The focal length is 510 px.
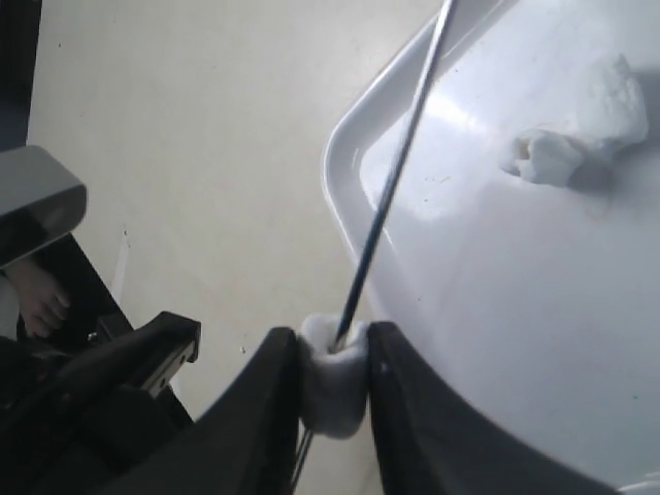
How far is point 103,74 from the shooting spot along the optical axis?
1.676 feet

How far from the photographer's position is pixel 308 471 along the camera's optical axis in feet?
0.926

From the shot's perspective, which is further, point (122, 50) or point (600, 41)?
point (122, 50)

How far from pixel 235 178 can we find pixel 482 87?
183mm

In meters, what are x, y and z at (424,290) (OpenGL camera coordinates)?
(0.042, -0.028, -0.222)

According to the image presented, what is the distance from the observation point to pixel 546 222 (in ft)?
0.596

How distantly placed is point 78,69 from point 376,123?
1.520 ft

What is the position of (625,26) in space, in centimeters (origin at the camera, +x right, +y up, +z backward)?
(9.4, 6.3, -16.2)

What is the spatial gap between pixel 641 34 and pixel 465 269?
0.326 ft

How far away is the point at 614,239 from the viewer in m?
0.165

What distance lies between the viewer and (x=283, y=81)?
0.967 ft

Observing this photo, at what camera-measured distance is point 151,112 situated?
42.9 cm

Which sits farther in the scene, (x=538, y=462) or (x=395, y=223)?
(x=395, y=223)

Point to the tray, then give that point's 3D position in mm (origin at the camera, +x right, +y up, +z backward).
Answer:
(495, 309), at (64, -33, -196)

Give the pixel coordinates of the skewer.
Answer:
[392, 192]

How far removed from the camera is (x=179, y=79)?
39.0 cm

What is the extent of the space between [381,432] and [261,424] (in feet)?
0.113

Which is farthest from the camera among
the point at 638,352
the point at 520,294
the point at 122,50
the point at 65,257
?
the point at 65,257

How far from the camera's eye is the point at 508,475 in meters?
0.061
